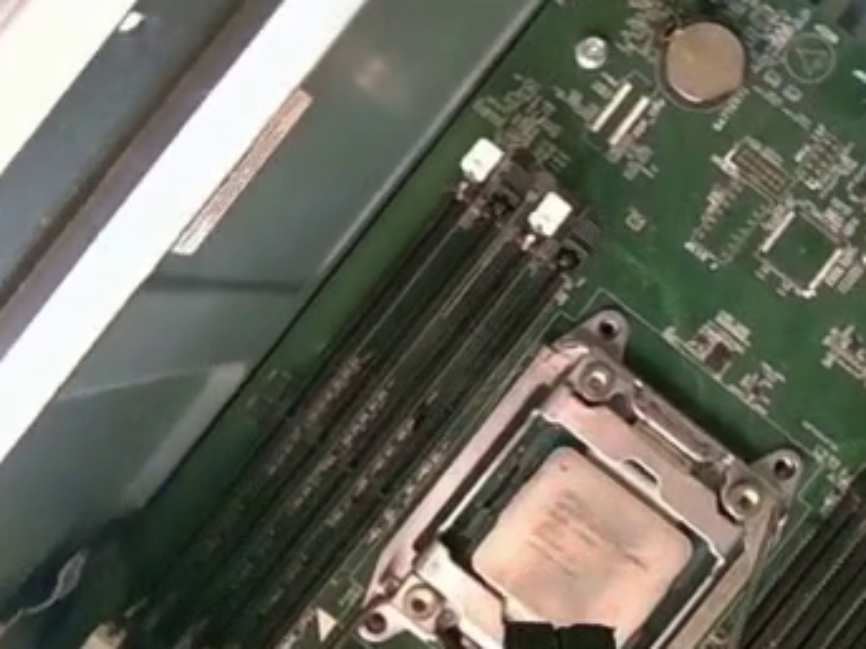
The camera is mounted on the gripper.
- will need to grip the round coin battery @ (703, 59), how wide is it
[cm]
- Roughly 2.1cm.
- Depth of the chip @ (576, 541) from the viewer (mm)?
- Roughly 243mm.
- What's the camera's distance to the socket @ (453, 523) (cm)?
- Roughly 24.8cm.
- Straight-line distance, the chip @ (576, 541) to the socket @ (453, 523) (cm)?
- Roughly 3.1cm.
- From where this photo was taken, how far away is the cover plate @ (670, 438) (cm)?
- Roughly 24.5cm.
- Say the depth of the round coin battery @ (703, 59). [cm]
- Roughly 24.6cm.
